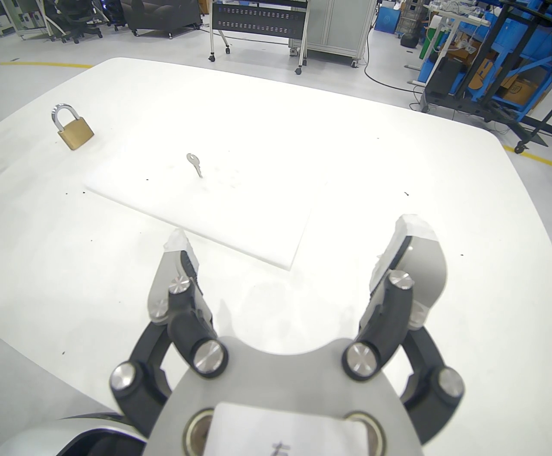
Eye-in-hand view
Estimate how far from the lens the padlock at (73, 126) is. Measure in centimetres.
29.1 centimetres
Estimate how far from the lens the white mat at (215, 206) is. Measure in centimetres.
26.0 centimetres
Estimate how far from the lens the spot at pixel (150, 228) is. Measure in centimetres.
23.9 centimetres
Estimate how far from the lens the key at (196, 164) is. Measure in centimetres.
27.1 centimetres
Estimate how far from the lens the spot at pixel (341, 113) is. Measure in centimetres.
41.9 centimetres
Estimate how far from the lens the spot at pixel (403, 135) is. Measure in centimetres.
38.9 centimetres
